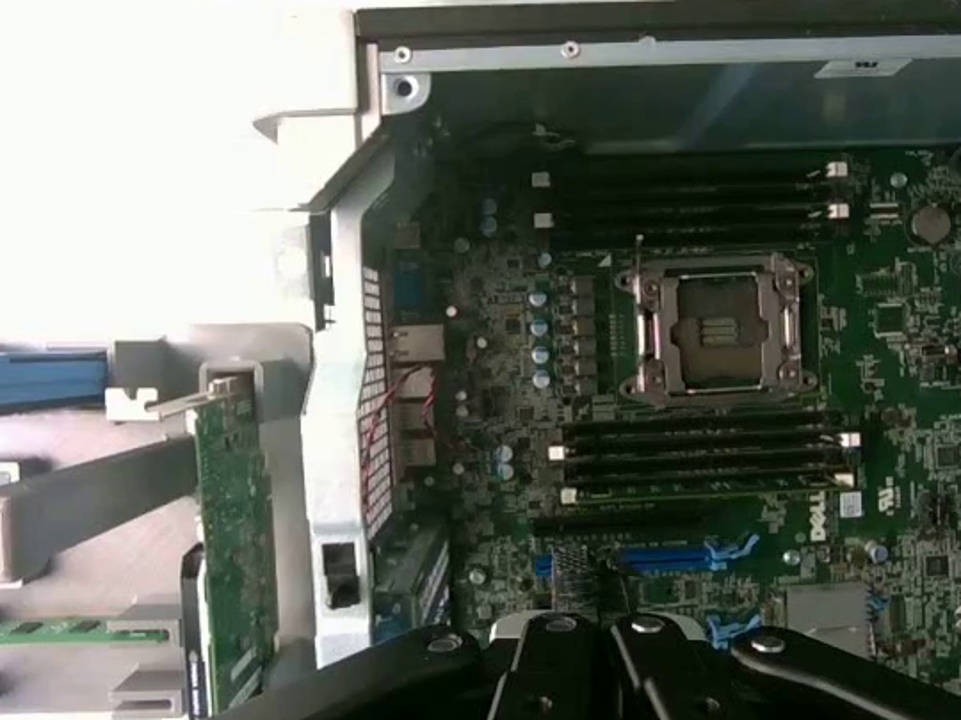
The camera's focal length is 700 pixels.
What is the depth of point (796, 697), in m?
0.093
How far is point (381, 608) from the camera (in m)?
0.249
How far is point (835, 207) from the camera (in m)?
0.345
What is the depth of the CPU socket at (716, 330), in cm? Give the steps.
True size ≈ 8.4 cm
Opposite edges: (638, 334), (800, 326)
Size in pixels = √((800 − 638)² + (334 − 326)²) = 162 px
Distance from the camera = focal length × true size ÷ size in pixels = 700 × 8.4 ÷ 162 = 36.3 cm
